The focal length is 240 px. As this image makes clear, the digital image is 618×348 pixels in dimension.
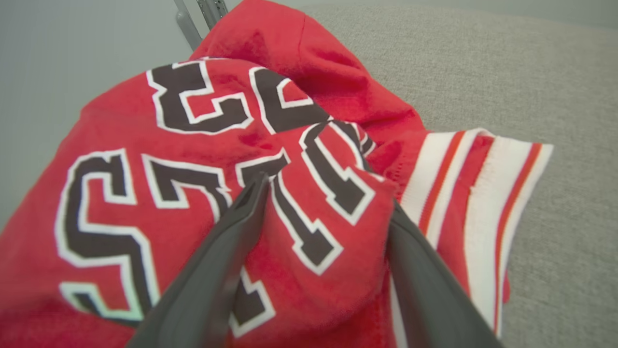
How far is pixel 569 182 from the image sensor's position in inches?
4.68

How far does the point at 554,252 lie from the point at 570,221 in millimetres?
20

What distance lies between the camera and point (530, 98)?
15.3 cm

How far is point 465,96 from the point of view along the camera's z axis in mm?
162

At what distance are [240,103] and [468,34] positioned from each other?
21.8cm

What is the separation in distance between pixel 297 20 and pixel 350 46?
111 mm

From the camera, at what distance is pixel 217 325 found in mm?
62

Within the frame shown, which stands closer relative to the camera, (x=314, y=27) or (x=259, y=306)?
(x=259, y=306)

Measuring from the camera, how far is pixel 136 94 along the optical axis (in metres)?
0.111

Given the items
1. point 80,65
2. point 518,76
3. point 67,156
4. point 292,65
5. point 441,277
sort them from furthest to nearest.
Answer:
point 80,65
point 518,76
point 292,65
point 67,156
point 441,277

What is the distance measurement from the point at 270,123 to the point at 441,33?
0.197 metres

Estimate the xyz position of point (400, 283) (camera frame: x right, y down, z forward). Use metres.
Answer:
(0.027, 0.035, 0.069)

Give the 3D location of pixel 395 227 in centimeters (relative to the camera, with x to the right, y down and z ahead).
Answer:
(2.8, 2.0, 7.7)

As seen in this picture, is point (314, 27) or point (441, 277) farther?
point (314, 27)

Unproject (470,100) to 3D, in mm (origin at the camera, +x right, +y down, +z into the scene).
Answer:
(110, -45, 159)

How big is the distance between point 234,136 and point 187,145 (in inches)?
0.82

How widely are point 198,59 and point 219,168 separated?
0.061 meters

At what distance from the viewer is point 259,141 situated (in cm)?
11.5

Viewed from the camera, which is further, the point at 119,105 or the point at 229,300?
the point at 119,105

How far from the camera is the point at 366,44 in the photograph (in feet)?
0.721

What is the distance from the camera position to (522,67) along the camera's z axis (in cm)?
17.2

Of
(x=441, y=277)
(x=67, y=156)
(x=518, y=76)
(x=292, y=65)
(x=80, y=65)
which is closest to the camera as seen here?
(x=441, y=277)

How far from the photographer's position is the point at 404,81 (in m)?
0.179
